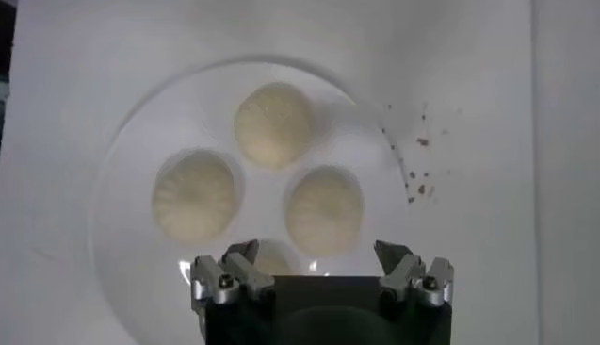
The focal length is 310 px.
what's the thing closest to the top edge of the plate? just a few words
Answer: a pale round bun
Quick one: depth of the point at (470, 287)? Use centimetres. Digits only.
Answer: 34.2
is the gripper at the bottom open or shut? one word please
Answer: open
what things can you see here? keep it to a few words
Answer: buns, a plate, crumbs, a gripper
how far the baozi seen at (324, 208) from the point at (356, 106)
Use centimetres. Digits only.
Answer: 11.3
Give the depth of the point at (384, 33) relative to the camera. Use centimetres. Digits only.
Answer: 34.8
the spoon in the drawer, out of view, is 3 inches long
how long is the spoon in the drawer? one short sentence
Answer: the spoon in the drawer is 3 inches long.
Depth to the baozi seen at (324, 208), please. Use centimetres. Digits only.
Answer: 32.8
